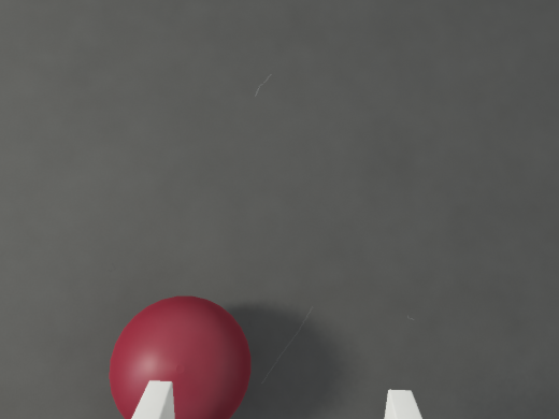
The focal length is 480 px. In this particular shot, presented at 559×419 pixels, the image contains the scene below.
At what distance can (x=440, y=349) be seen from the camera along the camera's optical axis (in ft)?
0.826

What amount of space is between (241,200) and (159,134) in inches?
2.21

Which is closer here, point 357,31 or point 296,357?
point 296,357

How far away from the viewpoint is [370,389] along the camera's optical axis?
0.241m

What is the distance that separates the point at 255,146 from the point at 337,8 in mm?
109

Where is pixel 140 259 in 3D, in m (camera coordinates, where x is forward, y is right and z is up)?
(0.239, -0.068, -0.024)

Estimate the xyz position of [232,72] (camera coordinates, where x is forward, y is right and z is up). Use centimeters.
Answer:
(27.5, -2.7, 7.8)

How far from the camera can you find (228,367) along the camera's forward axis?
0.184 m

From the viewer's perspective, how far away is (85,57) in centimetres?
26.2

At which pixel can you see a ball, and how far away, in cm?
[185, 358], 17.7 cm

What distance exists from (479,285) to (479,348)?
3.3 centimetres

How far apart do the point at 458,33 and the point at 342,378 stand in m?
0.225

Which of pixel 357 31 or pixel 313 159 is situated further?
pixel 357 31

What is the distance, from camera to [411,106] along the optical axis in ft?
0.946

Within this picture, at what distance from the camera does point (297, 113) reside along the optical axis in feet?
0.901

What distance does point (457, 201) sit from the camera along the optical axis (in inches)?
10.89

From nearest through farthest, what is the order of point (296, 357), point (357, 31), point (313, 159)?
1. point (296, 357)
2. point (313, 159)
3. point (357, 31)

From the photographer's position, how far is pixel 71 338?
0.224 meters
